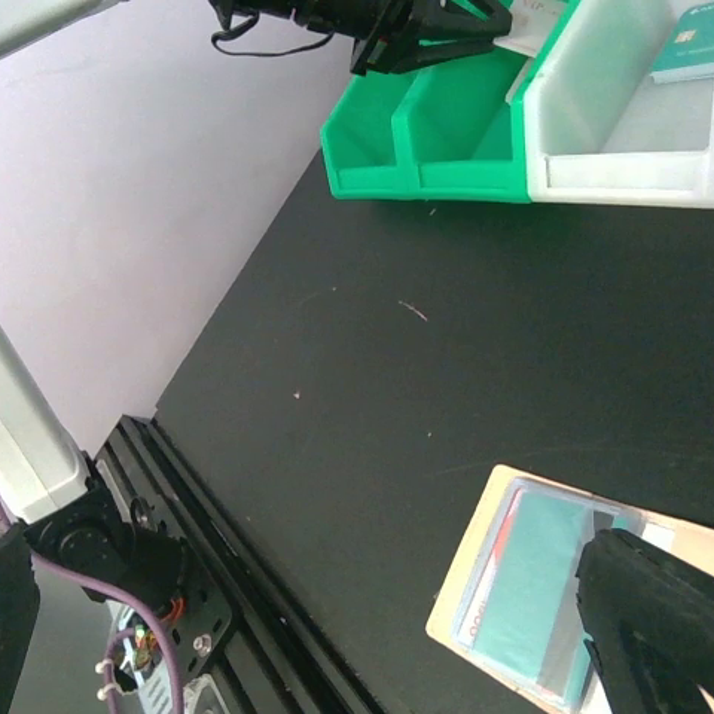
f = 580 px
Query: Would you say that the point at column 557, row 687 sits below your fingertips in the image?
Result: Yes.
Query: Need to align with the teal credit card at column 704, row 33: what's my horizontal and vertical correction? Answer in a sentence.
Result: You'd go 26 cm right and 10 cm up.
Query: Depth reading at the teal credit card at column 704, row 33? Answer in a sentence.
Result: Its depth is about 37 cm.
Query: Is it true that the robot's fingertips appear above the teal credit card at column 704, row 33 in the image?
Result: No.
